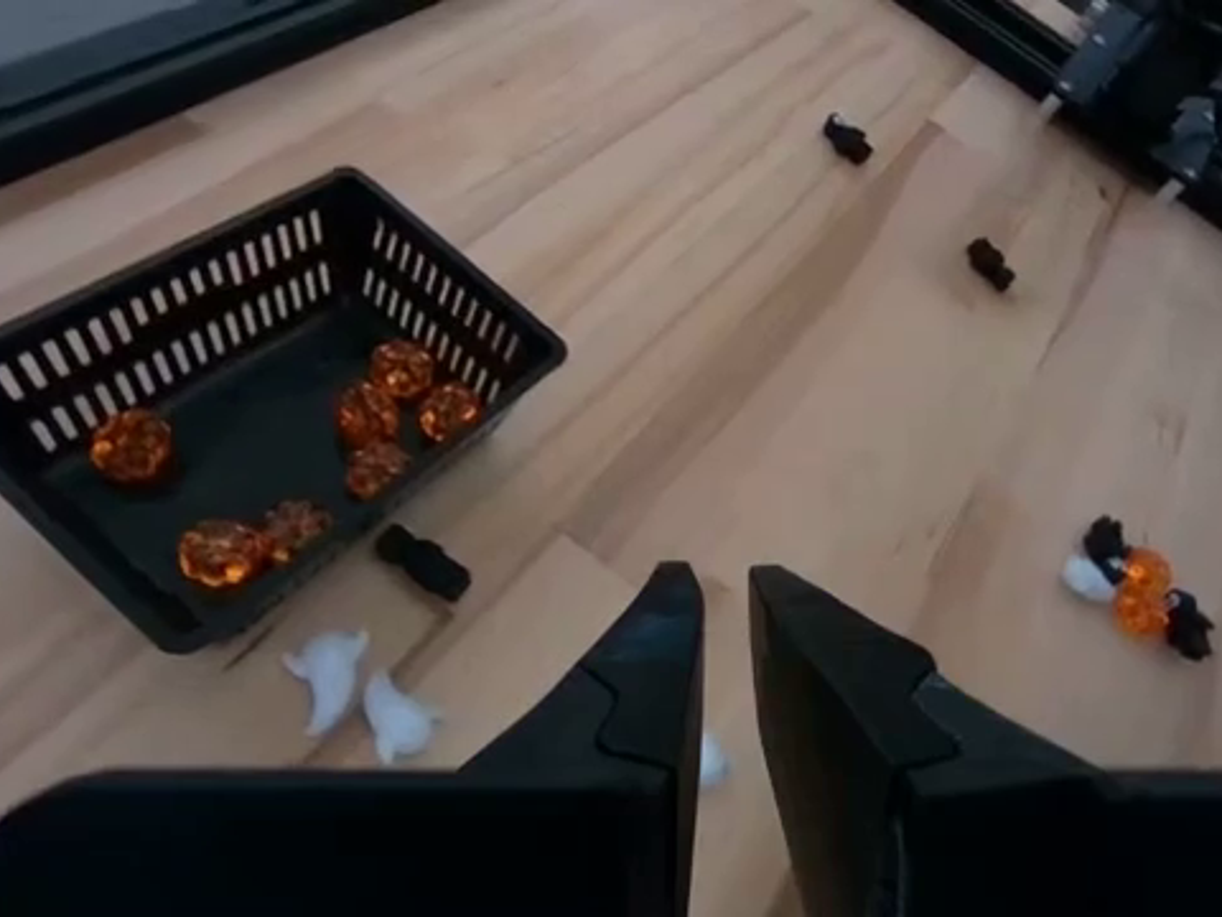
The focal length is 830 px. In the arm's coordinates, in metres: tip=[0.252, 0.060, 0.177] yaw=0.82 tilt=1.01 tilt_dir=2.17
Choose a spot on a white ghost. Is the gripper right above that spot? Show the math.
White ghost: at (329, 658)
Spot straight below the gripper: (505, 859)
Gap right in the picture ≈ -0.063 m
Gap up in the picture ≈ 0.053 m
Picture right, in the arm's axes = (cos(yaw), sin(yaw)) = (cos(0.82), sin(0.82)) = (0.682, 0.731)
Picture up, in the arm's axes = (-sin(yaw), cos(yaw)) = (-0.731, 0.682)
Move = gap right × picture right + gap up × picture up = -0.063 × (0.682, 0.731) + 0.053 × (-0.731, 0.682) = (-0.082, -0.010) m
New position = tip + move = (0.252, 0.060) + (-0.082, -0.010) = (0.170, 0.050) m
Distance to move = √((-0.082)² + (-0.010)²) = 0.083 m
Lined up (within 0.02 m)? 0.083 ≥ 0.02, so no
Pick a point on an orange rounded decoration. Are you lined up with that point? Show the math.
Orange rounded decoration: at (400, 365)
Spot straight below the gripper: (505, 859)
Gap right in the picture ≈ -0.063 m
Gap up in the picture ≈ 0.168 m
Picture right, in the arm's axes = (cos(yaw), sin(yaw)) = (cos(0.82), sin(0.82)) = (0.682, 0.731)
Picture up, in the arm's axes = (-sin(yaw), cos(yaw)) = (-0.731, 0.682)
Move = gap right × picture right + gap up × picture up = -0.063 × (0.682, 0.731) + 0.168 × (-0.731, 0.682) = (-0.166, 0.069) m
New position = tip + move = (0.252, 0.060) + (-0.166, 0.069) = (0.086, 0.129) m
Distance to move = √((-0.166)² + 0.069²) = 0.180 m
Lined up (within 0.02 m)? 0.180 ≥ 0.02, so no
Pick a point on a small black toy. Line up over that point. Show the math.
Small black toy: at (408, 551)
Spot straight below the gripper: (505, 859)
Gap right in the picture ≈ -0.046 m
Gap up in the picture ≈ 0.092 m
Picture right, in the arm's axes = (cos(yaw), sin(yaw)) = (cos(0.82), sin(0.82)) = (0.682, 0.731)
Picture up, in the arm's axes = (-sin(yaw), cos(yaw)) = (-0.731, 0.682)
Move = gap right × picture right + gap up × picture up = -0.046 × (0.682, 0.731) + 0.092 × (-0.731, 0.682) = (-0.099, 0.029) m
New position = tip + move = (0.252, 0.060) + (-0.099, 0.029) = (0.153, 0.089) m
Distance to move = √((-0.099)² + 0.029²) = 0.103 m
Lined up to begin with (within 0.02 m)? 0.103 ≥ 0.02, so no
